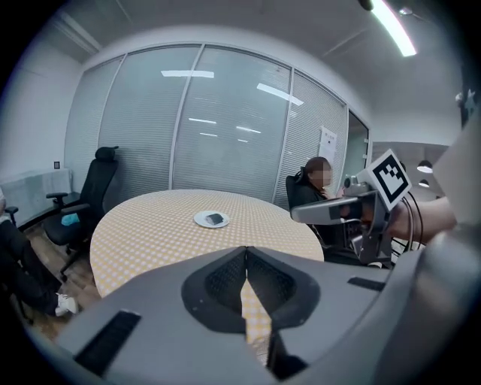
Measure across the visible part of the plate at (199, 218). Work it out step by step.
Physical size: about 14.7 cm
Edge pixels: (194, 219), (229, 219)
Size in pixels = 229 - 194 = 35 px
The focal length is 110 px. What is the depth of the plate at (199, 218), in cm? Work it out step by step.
Distance from the camera = focal length * physical size / size in pixels = 110 * 14.7 / 35 = 46.2 cm
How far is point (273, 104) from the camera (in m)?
1.003
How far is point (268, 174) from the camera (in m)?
1.167
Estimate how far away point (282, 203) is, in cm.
126.9
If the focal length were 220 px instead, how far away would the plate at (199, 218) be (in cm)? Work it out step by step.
Distance from the camera = focal length * physical size / size in pixels = 220 * 14.7 / 35 = 92.4 cm
